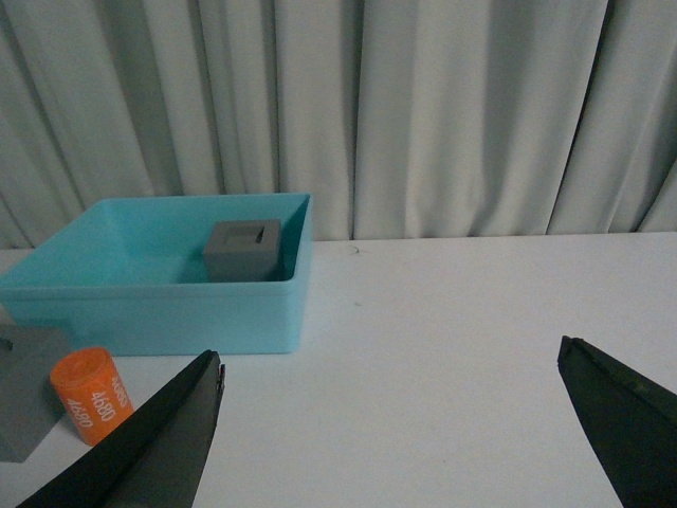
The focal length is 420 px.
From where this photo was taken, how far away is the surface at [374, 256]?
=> 65.5 centimetres.
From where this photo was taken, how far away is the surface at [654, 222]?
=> 69.0 centimetres.
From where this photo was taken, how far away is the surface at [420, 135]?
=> 60.1 centimetres.
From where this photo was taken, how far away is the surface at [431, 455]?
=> 36.5 centimetres.
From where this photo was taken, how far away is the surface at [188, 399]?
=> 8.2 centimetres.
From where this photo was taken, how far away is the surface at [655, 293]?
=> 55.7 centimetres.
